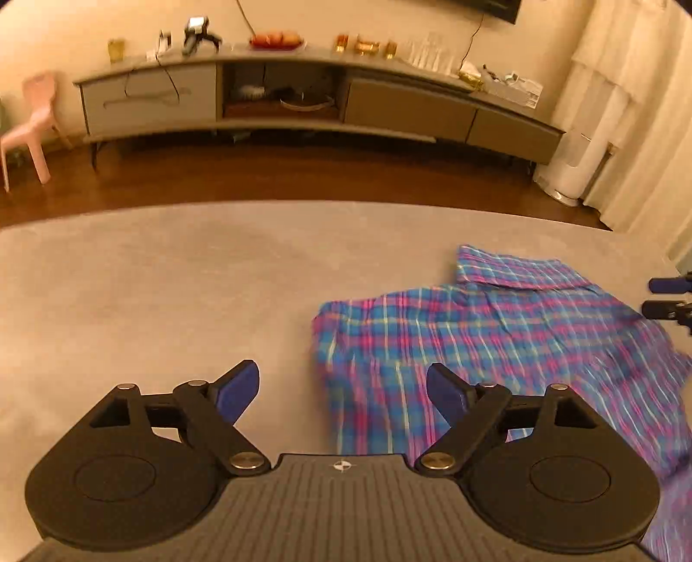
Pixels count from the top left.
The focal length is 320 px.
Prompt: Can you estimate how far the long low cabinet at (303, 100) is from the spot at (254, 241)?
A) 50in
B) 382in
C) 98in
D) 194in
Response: A

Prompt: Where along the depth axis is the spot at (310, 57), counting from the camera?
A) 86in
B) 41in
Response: B

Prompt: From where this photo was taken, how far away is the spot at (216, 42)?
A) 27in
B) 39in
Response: B

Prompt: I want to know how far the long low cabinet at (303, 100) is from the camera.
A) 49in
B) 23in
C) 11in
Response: A

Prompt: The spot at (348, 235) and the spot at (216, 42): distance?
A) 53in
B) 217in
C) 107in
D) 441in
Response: A

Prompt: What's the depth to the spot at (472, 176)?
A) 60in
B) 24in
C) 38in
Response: A

